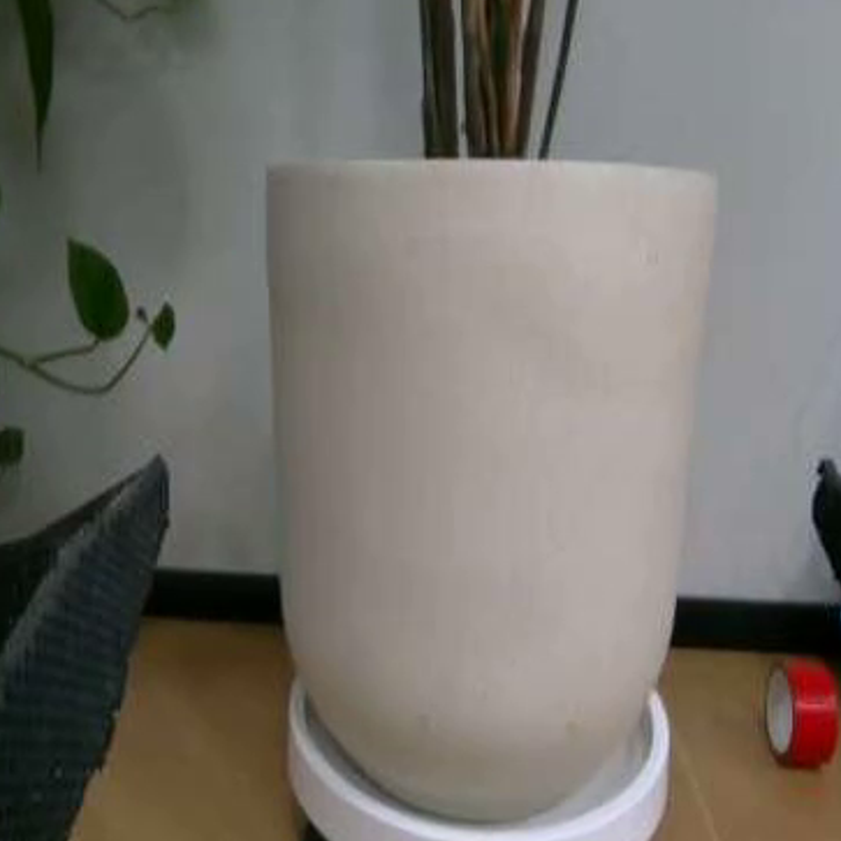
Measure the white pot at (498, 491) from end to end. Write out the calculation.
Real size ≈ 34.7 cm
Opposite edges: (281, 491), (684, 491)
Apparent size = 684 − 281 = 403 px
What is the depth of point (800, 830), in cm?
80.6
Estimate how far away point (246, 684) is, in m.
1.034
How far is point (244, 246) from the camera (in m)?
1.078
